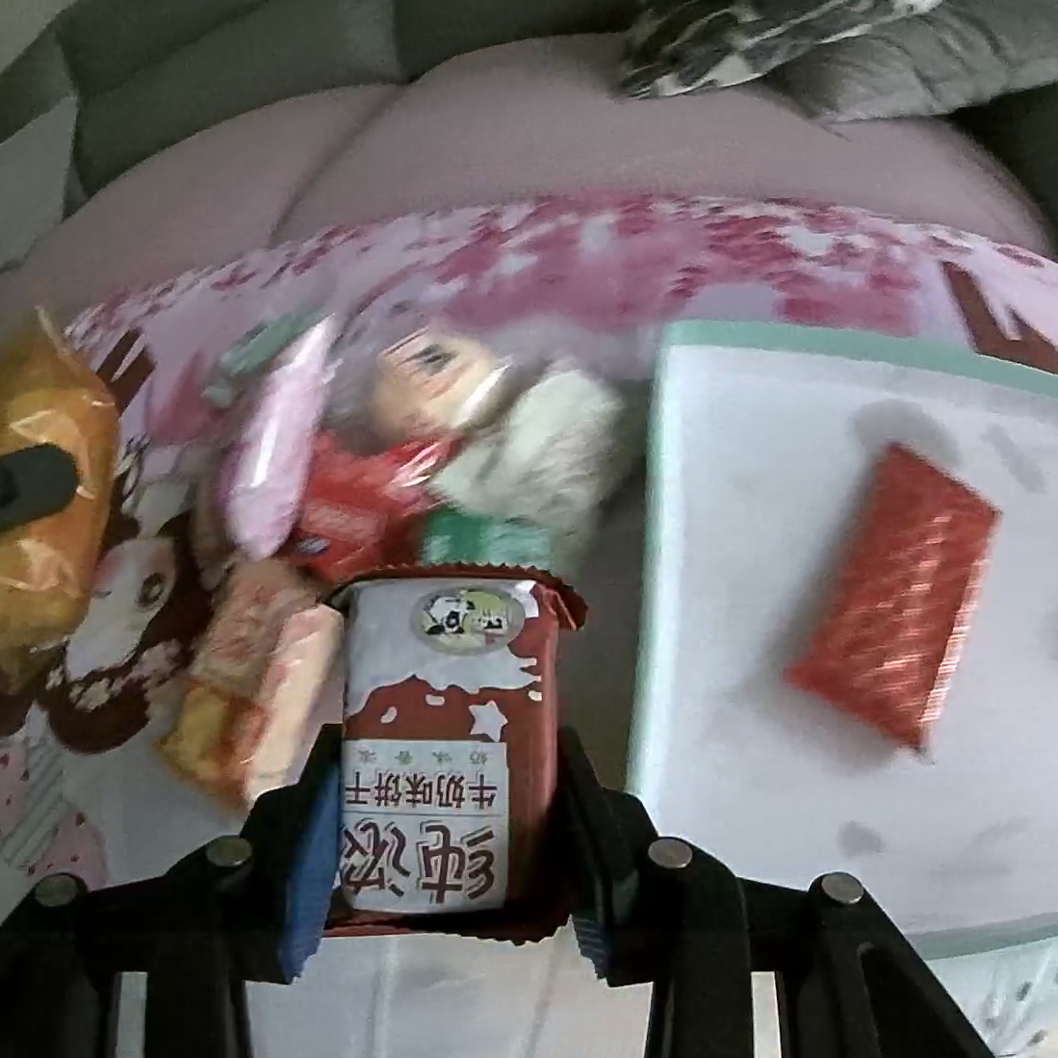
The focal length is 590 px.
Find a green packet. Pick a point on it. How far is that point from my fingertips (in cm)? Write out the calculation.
Where the fingertips would meet: pixel (446, 749), depth ~ 12.9 cm
Green packet: pixel (454, 534), depth ~ 19.6 cm
Forward = object depth - fingertip depth = 19.6 - 12.9 = 6.7 cm
Right of the fingertips ~ 0.3 cm
Down from the fingertips ~ -5.3 cm
Total distance = sqrt(forward**2 + right**2 + down**2) = sqrt(6.7**2 + 0.3**2 + (-5.3)**2) = 8.5 cm
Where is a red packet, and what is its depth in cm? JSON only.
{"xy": [882, 656], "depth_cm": 15.5}
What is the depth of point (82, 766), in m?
0.251
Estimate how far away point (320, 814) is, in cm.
9.0
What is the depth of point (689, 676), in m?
0.188
